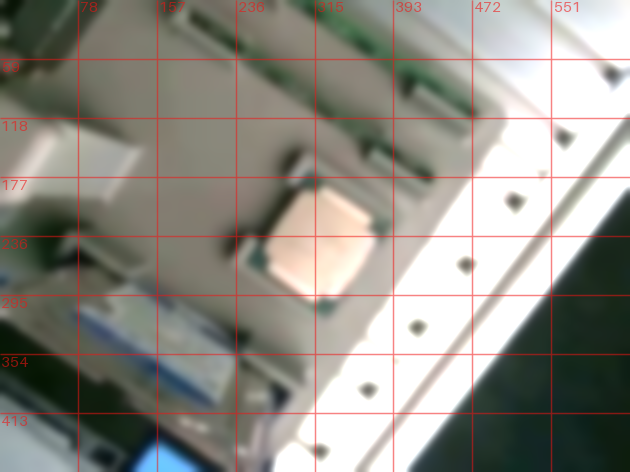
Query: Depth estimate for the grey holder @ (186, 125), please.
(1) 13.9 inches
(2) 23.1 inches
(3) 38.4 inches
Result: 1
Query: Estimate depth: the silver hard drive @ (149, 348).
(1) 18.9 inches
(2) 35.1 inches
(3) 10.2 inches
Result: 3
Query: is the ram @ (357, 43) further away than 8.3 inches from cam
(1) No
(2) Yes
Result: 2
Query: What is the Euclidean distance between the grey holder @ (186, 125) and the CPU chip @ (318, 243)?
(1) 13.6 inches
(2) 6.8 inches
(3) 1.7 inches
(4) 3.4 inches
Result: 4
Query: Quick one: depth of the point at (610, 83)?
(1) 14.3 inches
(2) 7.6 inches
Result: 1
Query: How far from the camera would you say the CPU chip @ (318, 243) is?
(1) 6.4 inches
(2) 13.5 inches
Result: 2
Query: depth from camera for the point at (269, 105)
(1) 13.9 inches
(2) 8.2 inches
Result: 1
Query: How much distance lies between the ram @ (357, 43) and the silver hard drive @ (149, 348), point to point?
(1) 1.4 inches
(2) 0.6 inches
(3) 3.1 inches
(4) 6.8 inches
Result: 4
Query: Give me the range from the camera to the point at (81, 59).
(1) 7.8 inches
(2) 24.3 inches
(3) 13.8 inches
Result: 3
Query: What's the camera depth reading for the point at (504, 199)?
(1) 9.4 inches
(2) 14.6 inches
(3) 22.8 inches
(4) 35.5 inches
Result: 2
